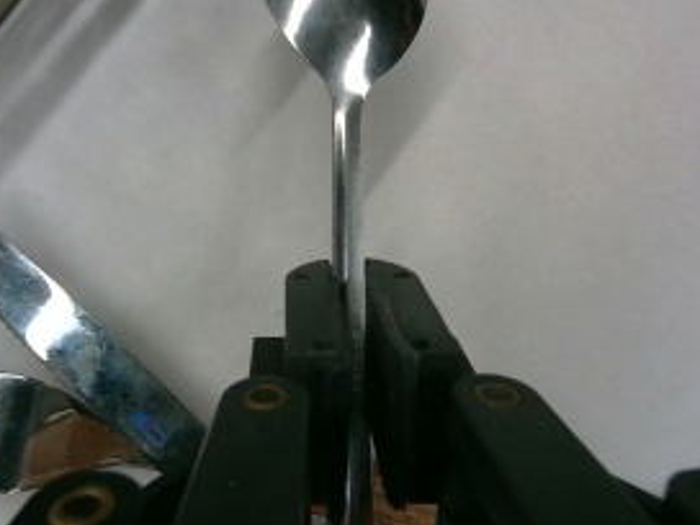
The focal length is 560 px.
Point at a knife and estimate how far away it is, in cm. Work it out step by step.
Position in the image: (83, 353)
Edge pixels: (37, 350), (78, 307)
Span in the image = √((78 − 37)² + (350 − 307)²) = 59 px
Real span ≈ 1.3 cm
Distance = focal length × real span / span in the image = 560 × 1.3 / 59 = 12.3 cm
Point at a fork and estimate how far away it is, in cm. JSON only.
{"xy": [19, 436], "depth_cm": 11.6}
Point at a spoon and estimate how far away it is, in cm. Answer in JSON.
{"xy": [343, 3], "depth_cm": 9.1}
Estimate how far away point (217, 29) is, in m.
0.142
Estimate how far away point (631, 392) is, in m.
0.135
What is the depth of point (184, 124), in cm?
13.9
